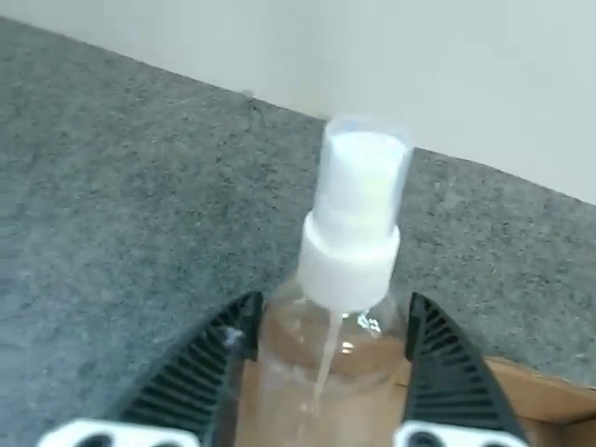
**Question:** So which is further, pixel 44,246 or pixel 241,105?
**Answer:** pixel 241,105

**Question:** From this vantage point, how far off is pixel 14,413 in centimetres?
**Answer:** 18.3

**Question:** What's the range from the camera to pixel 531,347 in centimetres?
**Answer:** 20.9

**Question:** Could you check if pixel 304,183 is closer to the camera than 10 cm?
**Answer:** No

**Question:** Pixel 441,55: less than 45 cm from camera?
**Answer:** Yes

